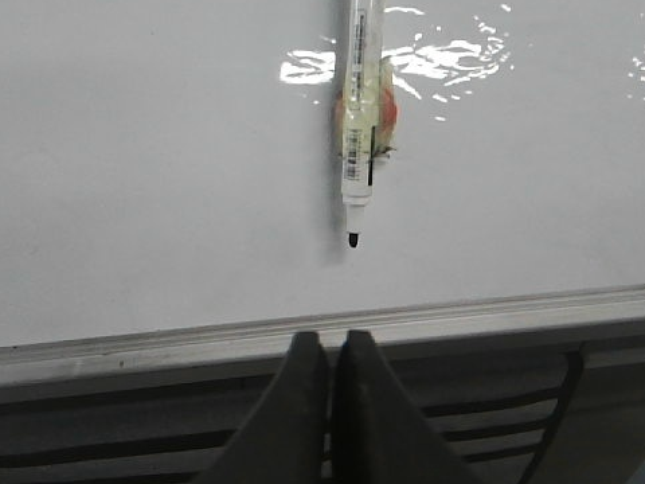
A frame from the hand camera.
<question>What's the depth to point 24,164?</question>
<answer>30.0 cm.</answer>
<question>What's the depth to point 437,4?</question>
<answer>30.7 cm.</answer>
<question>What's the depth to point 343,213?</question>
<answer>32.5 cm.</answer>
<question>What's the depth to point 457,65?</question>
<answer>31.5 cm.</answer>
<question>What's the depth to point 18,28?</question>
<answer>28.7 cm.</answer>
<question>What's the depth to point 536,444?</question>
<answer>52.7 cm.</answer>
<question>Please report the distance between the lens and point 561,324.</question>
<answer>35.2 cm.</answer>
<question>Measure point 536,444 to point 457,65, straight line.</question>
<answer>33.6 cm.</answer>
